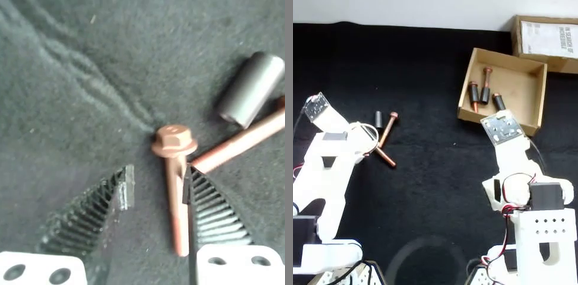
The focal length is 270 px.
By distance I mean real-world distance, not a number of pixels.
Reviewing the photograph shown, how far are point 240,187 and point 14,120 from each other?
0.395ft

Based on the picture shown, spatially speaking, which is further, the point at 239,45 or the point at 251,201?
the point at 251,201

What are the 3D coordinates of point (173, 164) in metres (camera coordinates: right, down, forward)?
(0.015, 0.011, 0.128)

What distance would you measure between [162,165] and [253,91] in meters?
0.056

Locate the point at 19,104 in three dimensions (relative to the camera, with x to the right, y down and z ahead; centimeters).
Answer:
(-5.1, -1.6, 11.4)

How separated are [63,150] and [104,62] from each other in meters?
0.043

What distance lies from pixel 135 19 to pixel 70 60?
0.033 meters

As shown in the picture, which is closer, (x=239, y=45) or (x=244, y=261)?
(x=244, y=261)

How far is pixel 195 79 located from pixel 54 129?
6.9 cm

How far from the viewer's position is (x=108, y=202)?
0.340 feet

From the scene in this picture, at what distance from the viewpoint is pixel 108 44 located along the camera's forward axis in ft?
0.383

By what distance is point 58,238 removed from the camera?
0.280 feet

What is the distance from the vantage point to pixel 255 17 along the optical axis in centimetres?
12.9

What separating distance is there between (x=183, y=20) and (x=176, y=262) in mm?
127

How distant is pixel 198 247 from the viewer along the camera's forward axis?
0.269 feet

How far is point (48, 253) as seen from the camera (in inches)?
3.16

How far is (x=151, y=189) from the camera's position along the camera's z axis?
13.9cm

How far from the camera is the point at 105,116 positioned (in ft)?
0.406

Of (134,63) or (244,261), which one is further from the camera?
(134,63)

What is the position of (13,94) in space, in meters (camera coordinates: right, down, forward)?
(-0.053, -0.020, 0.113)

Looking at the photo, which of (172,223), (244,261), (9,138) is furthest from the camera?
(172,223)

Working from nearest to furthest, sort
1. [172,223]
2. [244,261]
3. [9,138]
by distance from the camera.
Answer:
[244,261], [9,138], [172,223]

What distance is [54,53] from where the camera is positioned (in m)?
0.113
